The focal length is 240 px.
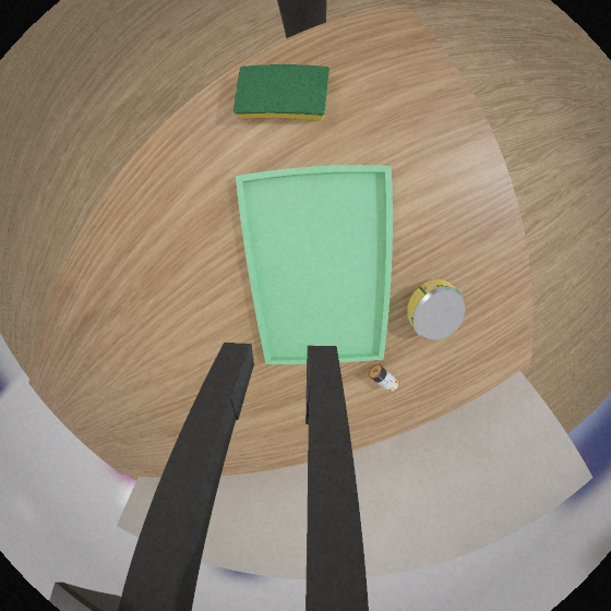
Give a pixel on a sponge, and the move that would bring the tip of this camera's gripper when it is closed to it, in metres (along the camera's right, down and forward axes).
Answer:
[282,92], offset (-0.016, -0.254, 0.106)

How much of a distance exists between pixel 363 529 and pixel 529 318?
1.882ft

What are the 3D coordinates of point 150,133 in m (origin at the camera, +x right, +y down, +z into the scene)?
(-0.692, -0.765, 0.736)

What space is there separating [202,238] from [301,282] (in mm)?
148

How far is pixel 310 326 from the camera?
34.9 centimetres

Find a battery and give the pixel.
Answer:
(383, 378)

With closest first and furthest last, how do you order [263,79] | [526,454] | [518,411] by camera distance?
[263,79] < [526,454] < [518,411]

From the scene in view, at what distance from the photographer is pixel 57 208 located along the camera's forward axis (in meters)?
0.858

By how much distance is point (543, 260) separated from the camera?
88.1 centimetres

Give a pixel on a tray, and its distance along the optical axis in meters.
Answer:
(319,259), 0.305 meters

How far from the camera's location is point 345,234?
11.37 inches

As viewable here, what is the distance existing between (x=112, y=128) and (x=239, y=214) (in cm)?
121.9

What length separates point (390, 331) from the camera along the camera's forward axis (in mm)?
350

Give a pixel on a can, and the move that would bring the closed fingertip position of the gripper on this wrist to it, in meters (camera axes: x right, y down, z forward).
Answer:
[435, 309], offset (0.183, -0.014, 0.203)

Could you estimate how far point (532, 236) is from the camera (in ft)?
2.746

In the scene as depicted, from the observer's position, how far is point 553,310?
3.297 ft

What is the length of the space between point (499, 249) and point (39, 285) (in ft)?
8.376

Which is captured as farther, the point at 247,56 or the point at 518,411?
the point at 247,56

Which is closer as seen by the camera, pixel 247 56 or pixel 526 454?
pixel 526 454

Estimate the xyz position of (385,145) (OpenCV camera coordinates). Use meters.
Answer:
(0.097, -0.193, 0.239)

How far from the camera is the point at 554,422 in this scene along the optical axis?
292 mm
